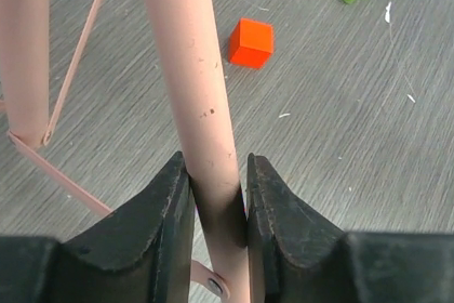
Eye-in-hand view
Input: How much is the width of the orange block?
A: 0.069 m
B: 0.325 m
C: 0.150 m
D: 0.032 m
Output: D
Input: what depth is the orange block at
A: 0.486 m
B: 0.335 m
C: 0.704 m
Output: B
